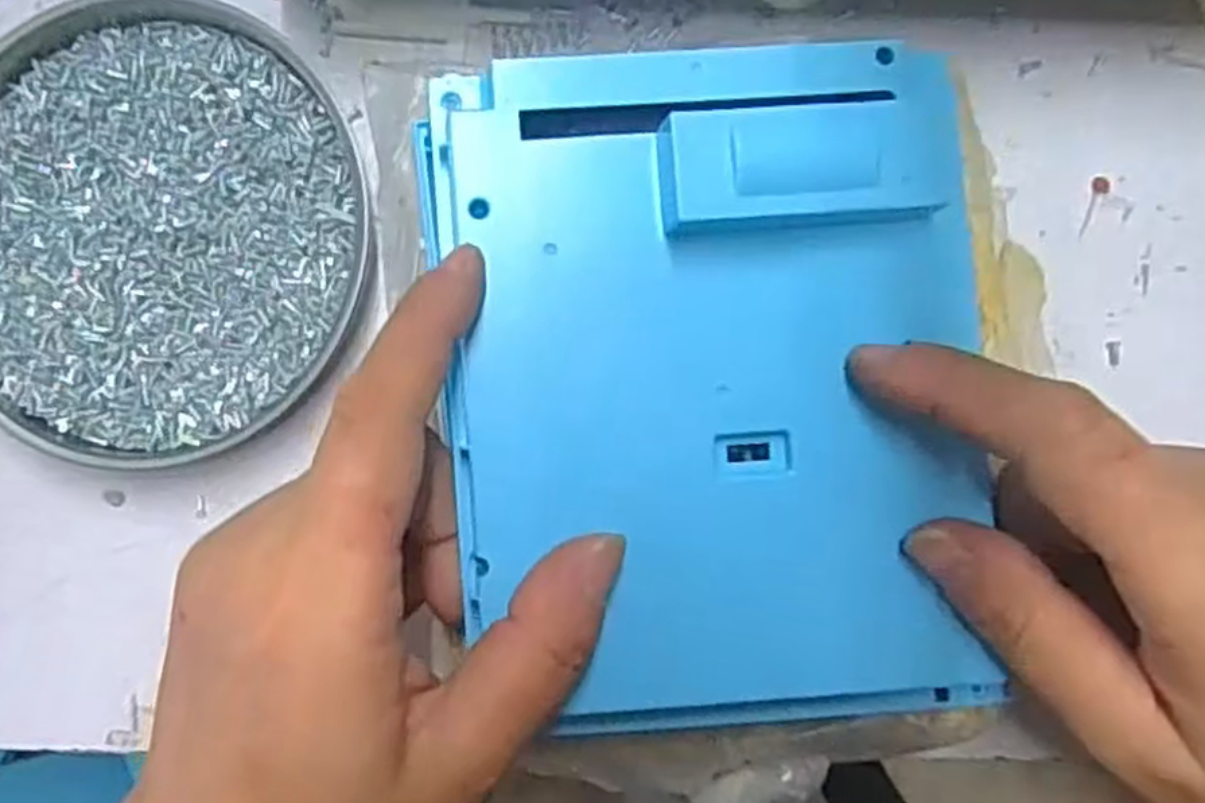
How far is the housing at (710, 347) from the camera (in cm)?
22.6
